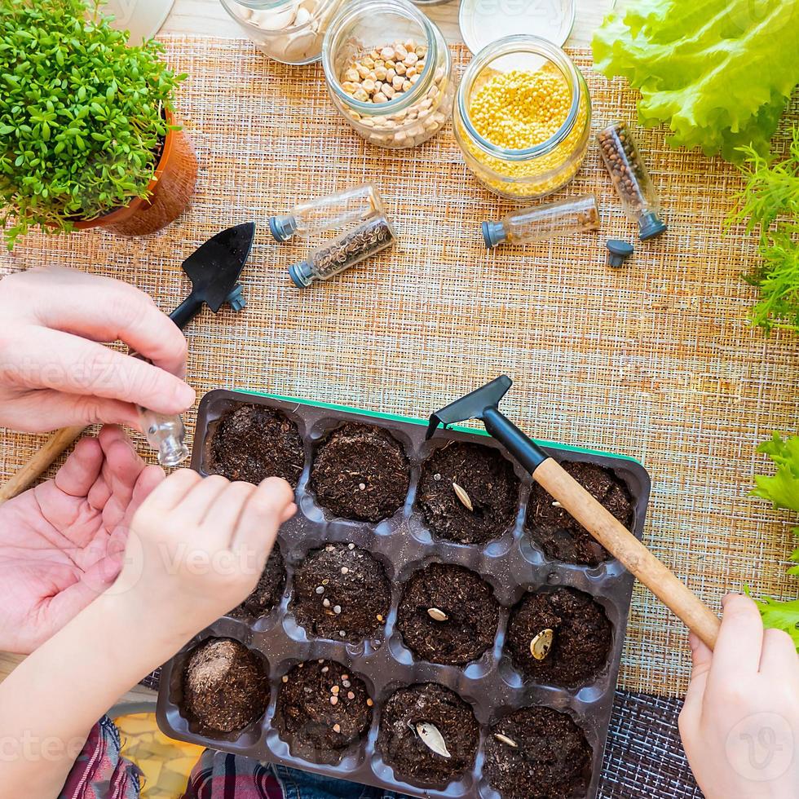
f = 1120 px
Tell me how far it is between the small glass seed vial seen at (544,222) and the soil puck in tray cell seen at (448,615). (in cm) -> 18.7 cm.
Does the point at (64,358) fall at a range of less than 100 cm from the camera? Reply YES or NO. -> YES.
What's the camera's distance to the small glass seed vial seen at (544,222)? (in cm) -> 52.6 cm.
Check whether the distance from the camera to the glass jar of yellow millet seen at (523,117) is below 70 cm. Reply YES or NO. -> YES.
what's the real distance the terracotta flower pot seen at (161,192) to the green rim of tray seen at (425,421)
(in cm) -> 16.0 cm.
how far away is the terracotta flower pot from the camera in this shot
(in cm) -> 51.1 cm.
